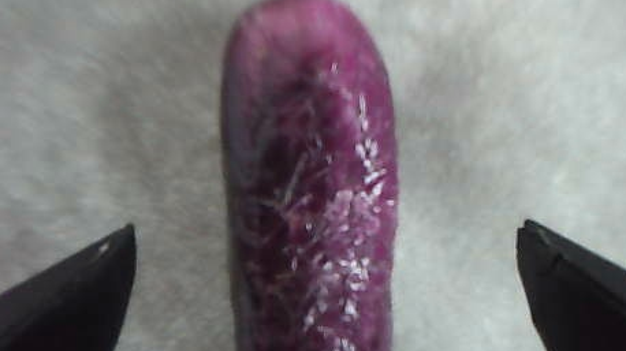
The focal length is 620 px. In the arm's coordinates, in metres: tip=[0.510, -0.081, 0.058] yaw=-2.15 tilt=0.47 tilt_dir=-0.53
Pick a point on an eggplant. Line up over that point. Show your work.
Eggplant: pixel (310, 227)
Going straight down, the gripper lands at: (328, 240)
Gap right in the picture: about -0.004 m
Gap up in the picture: about 0.003 m
Picture right, in the arm's axes = (cos(yaw), sin(yaw)) = (cos(-2.15), sin(-2.15)) = (-0.547, -0.837)
Picture up, in the arm's axes = (-sin(yaw), cos(yaw)) = (0.837, -0.547)
Move = gap right * picture right + gap up * picture up = -0.004 * (-0.547, -0.837) + 0.003 * (0.837, -0.547) = (0.005, 0.002) m
Target = tip + move = (0.510, -0.081) + (0.005, 0.002) = (0.515, -0.079) m
Length of the move = sqrt(0.005^2 + 0.002^2) = 0.005 m
Lined up to begin with (within 0.02 m)? 0.005 < 0.02, so yes
